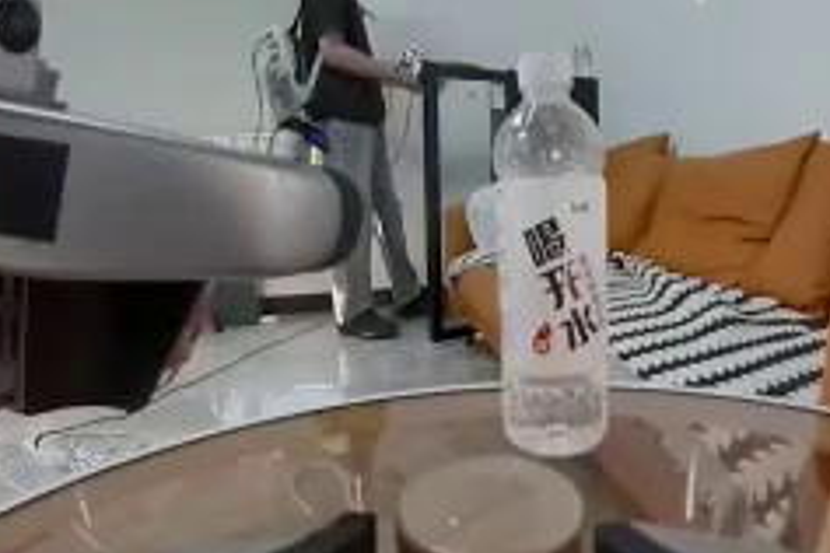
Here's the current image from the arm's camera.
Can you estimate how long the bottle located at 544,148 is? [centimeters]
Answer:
23.6
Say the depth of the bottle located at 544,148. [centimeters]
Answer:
28.4
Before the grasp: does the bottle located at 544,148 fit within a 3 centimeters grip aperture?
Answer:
nope
